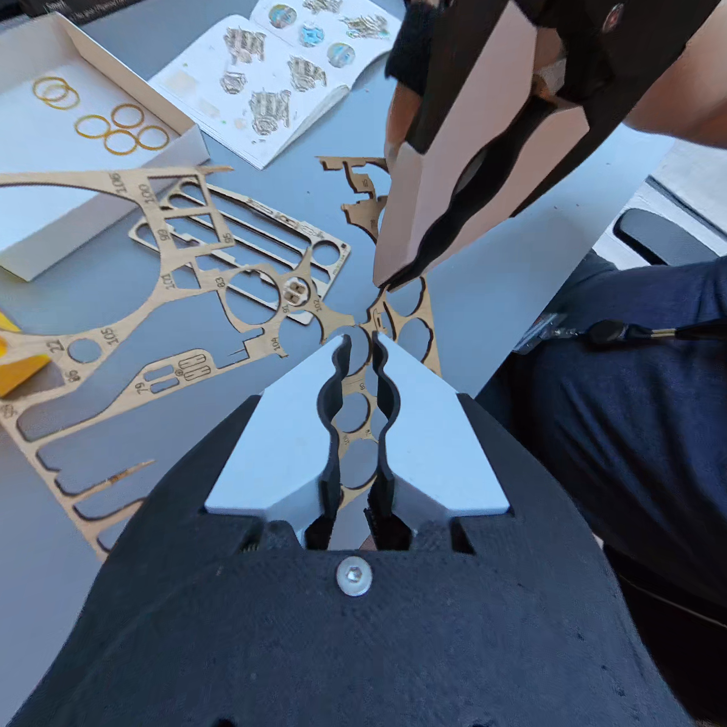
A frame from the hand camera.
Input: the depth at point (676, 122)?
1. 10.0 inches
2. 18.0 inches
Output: 1. 10.0 inches
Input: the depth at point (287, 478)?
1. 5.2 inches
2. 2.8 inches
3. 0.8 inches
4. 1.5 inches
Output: 2. 2.8 inches
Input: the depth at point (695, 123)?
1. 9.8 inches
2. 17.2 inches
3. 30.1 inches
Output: 1. 9.8 inches
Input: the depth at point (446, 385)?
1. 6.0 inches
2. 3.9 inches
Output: 2. 3.9 inches
